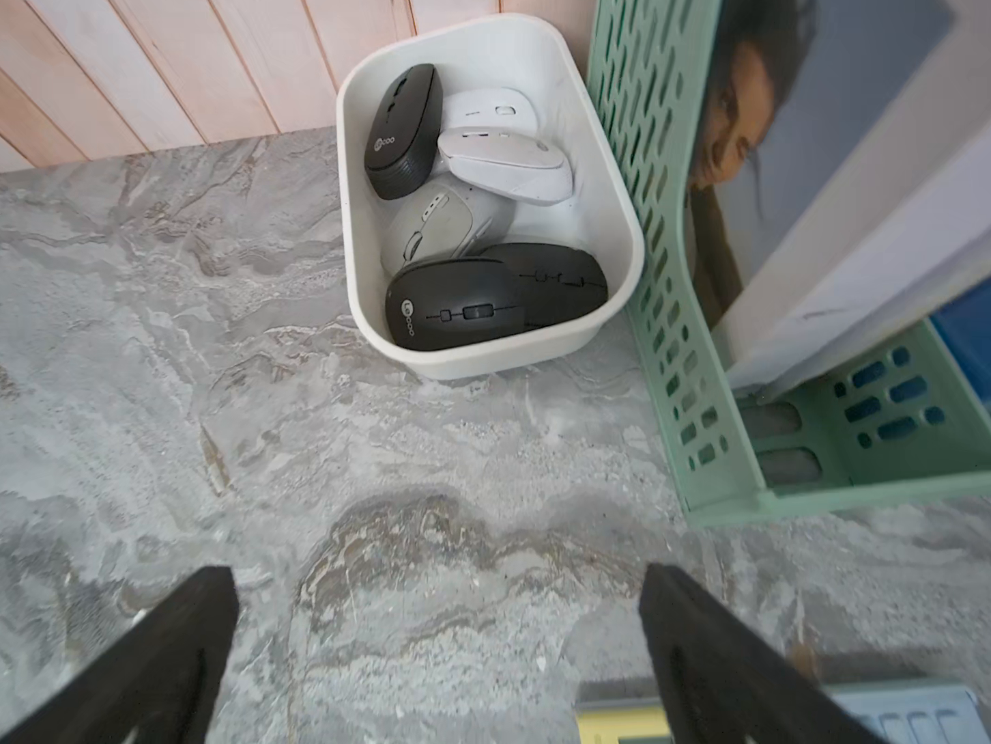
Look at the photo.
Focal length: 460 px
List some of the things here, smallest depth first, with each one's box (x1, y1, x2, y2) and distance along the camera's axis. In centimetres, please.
black computer mouse: [386, 258, 526, 351]; 26.8 cm
black computer mouse: [479, 243, 608, 329]; 28.8 cm
white computer mouse: [438, 126, 573, 206]; 30.1 cm
white computer mouse: [381, 175, 515, 276]; 31.1 cm
black computer mouse: [364, 64, 443, 200]; 32.1 cm
white plastic bin: [336, 14, 644, 380]; 34.7 cm
white computer mouse: [442, 87, 538, 135]; 36.3 cm

